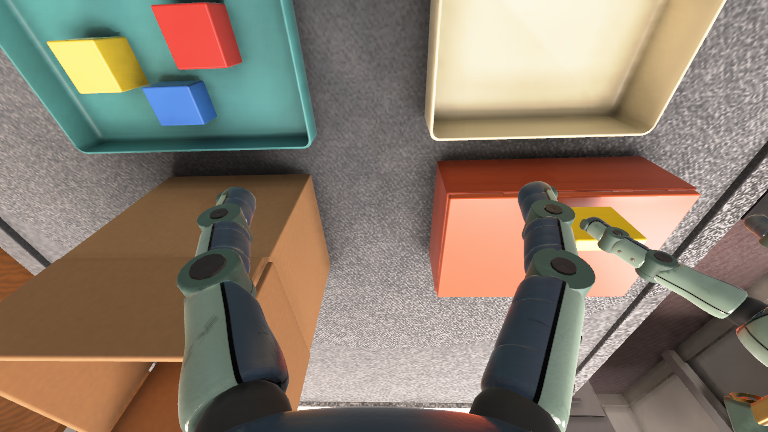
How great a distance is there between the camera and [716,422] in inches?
66.59

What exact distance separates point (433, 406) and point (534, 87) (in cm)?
90.2

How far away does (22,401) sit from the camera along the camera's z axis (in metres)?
0.225

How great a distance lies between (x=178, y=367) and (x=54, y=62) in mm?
373

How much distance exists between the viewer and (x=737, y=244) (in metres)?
1.376

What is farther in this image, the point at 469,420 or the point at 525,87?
the point at 525,87

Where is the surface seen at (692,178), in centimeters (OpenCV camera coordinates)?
(41.4, -5.0, 36.5)

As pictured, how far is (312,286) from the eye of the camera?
14.60 inches

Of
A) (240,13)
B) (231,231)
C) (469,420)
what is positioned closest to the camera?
(469,420)

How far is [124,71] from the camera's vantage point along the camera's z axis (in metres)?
0.275

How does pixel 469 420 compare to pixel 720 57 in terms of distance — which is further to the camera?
pixel 720 57

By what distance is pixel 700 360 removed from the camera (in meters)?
1.851

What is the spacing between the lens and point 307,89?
0.298 metres

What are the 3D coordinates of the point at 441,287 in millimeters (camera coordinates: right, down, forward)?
(79, 98, 372)

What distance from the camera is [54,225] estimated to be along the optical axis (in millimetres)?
439

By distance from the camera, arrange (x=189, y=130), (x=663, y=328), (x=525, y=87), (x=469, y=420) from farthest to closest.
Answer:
1. (x=663, y=328)
2. (x=189, y=130)
3. (x=525, y=87)
4. (x=469, y=420)

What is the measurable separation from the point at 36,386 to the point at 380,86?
42.1 cm

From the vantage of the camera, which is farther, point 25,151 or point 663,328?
point 663,328

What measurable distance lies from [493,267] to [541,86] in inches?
8.50

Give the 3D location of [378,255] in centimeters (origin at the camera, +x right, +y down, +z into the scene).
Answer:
(-0.9, 6.7, 46.4)

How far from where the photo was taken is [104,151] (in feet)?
1.055

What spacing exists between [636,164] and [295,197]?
413 millimetres

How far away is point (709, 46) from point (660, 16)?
7.4cm
